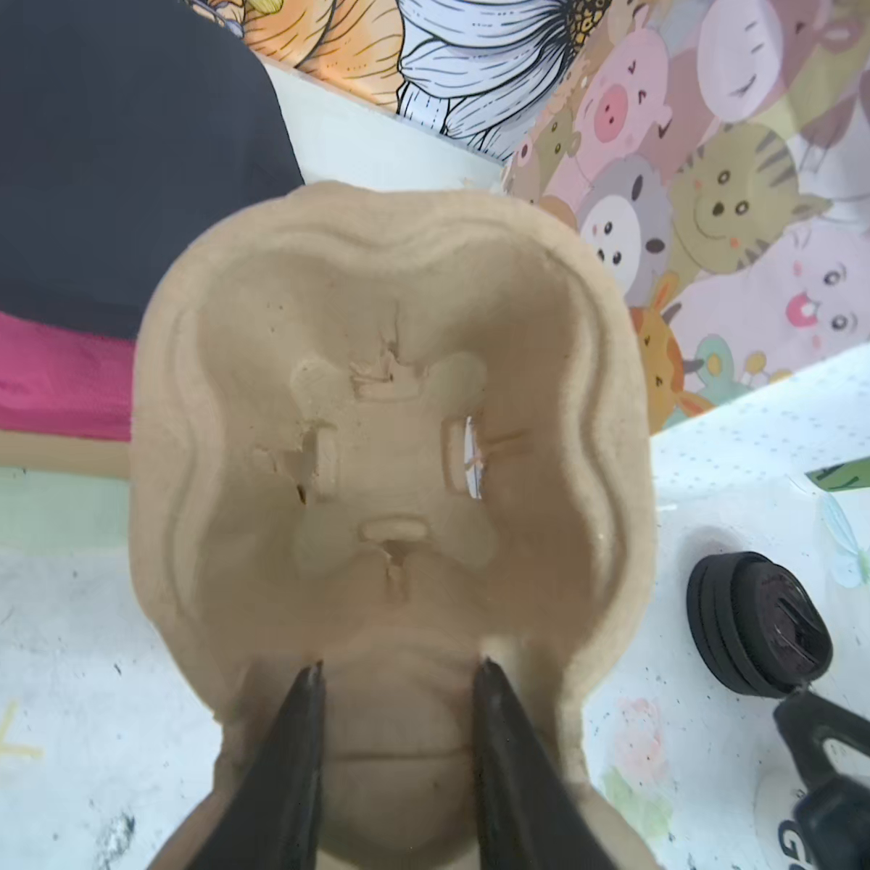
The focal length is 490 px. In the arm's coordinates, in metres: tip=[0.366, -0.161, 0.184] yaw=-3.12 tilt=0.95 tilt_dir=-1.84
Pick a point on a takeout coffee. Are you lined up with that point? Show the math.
Takeout coffee: pixel (771, 805)
Going straight down, the gripper lands at: (396, 701)
Error right in the picture ≈ 0.333 m
Error up in the picture ≈ -0.077 m
Picture right, in the arm's axes = (cos(yaw), sin(yaw)) = (cos(-3.12), sin(-3.12)) = (-1.000, -0.022)
Picture up, in the arm's axes = (-sin(yaw), cos(yaw)) = (0.022, -1.000)
Move = error right × picture right + error up × picture up = 0.333 × (-1.000, -0.022) + (-0.077) × (0.022, -1.000) = (-0.335, 0.070) m
New position = tip + move = (0.366, -0.161) + (-0.335, 0.070) = (0.031, -0.091) m
Length of the move = √((-0.335)² + 0.070²) = 0.342 m
Lined up (within 0.02 m)? 0.342 ≥ 0.02, so no
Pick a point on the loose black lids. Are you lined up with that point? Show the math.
Loose black lids: pixel (757, 626)
Going straight down, the gripper lands at: (396, 701)
Error right in the picture ≈ 0.303 m
Error up in the picture ≈ 0.022 m
Picture right, in the arm's axes = (cos(yaw), sin(yaw)) = (cos(-3.12), sin(-3.12)) = (-1.000, -0.022)
Picture up, in the arm's axes = (-sin(yaw), cos(yaw)) = (0.022, -1.000)
Move = error right × picture right + error up × picture up = 0.303 × (-1.000, -0.022) + 0.022 × (0.022, -1.000) = (-0.303, -0.029) m
New position = tip + move = (0.366, -0.161) + (-0.303, -0.029) = (0.063, -0.190) m
Length of the move = √((-0.303)² + (-0.029)²) = 0.304 m
Lined up (within 0.02 m)? 0.304 ≥ 0.02, so no
